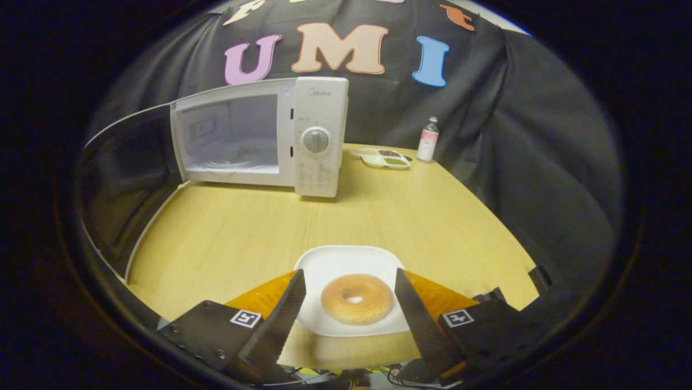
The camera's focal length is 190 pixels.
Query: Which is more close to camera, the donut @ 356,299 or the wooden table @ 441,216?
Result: the donut
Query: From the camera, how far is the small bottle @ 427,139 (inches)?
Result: roughly 22.1 in
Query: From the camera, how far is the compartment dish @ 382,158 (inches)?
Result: roughly 21.4 in
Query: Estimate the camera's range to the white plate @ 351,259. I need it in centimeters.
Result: roughly 23.6 cm
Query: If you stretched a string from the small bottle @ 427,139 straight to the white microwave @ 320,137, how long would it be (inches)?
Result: roughly 17.8 in
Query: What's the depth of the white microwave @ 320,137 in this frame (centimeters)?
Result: roughly 27.3 cm
